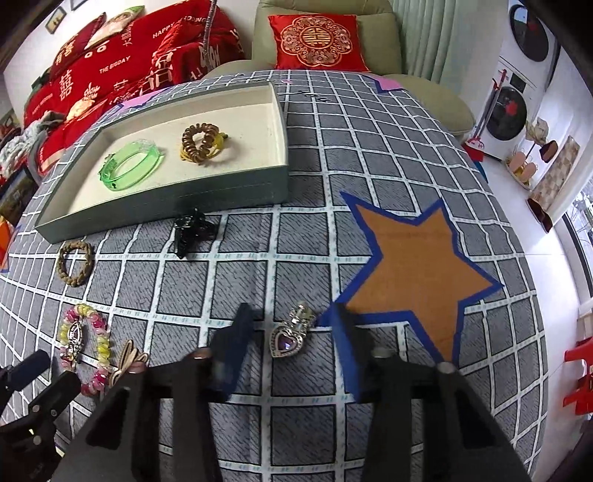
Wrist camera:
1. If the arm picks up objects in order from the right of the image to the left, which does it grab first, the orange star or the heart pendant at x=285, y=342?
The orange star
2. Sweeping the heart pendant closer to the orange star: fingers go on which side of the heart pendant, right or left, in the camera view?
Left
